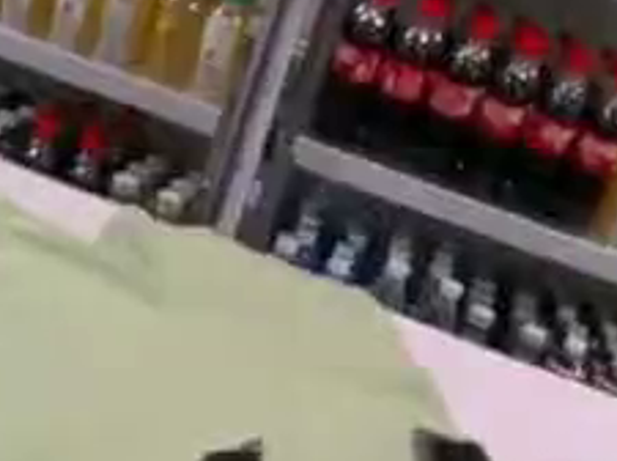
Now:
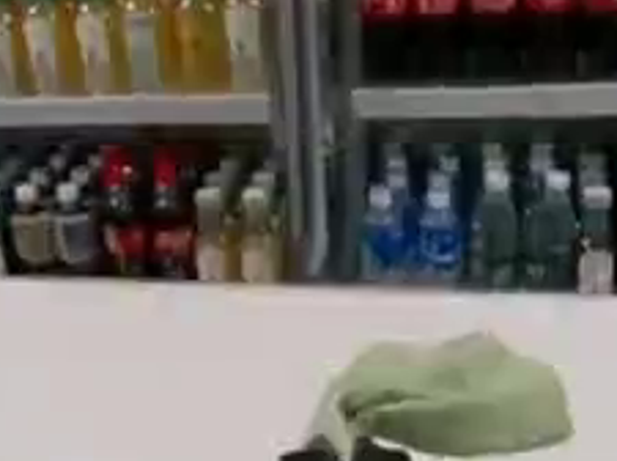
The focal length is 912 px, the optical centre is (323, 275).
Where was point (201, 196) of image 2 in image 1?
[119, 179]
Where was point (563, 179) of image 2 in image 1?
[455, 289]
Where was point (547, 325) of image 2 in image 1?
[446, 363]
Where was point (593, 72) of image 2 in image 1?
[513, 202]
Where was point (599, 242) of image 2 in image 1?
hidden
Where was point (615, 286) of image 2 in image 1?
hidden
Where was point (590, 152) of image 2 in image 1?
[486, 277]
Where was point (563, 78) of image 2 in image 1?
[486, 197]
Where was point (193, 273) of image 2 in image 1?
hidden
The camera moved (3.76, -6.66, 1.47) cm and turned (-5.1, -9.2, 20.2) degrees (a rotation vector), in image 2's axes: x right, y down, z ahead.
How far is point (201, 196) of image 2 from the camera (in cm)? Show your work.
In image 1: (119, 179)
Lens distortion: small
Without the rotation = (119, 179) rotated by (5.1, 9.2, -20.2) degrees = (230, 151)
Parallax in y = 151 - 196 = -45 px
Pixels from centre = 151 - 275 = -124 px
Depth = (focal length · move down - pixels from centre · move ahead) / parallax = (912 · (-6.66) - (-124) · 1.47) / (-45) = (-6073.92 - (-182.28)) / (-45) = -5891.64 / (-45) = 130.9 cm
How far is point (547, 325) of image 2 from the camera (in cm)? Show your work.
In image 1: (446, 363)
Lens distortion: small
Without the rotation = (446, 363) rotated by (5.1, 9.2, -20.2) degrees = (606, 209)
Parallax in y = 209 - 325 = -116 px
Pixels from centre = 209 - 275 = -66 px
Depth = (focal length · move down - pixels from centre · move ahead) / parallax = (912 · (-6.66) - (-66) · 1.47) / (-116) = (-6073.92 - (-97.02)) / (-116) = -5976.9 / (-116) = 51.5 cm
